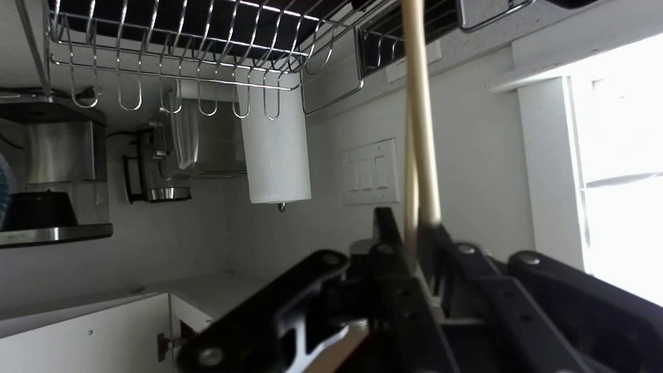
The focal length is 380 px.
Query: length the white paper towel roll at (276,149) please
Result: Around 20.5 centimetres.
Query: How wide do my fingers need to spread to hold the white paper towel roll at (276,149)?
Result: Around 11.3 centimetres.
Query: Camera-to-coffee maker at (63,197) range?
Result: Around 89.0 centimetres.
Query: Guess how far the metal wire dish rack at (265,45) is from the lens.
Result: Around 50.3 centimetres.
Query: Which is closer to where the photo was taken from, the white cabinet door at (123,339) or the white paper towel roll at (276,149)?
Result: The white paper towel roll.
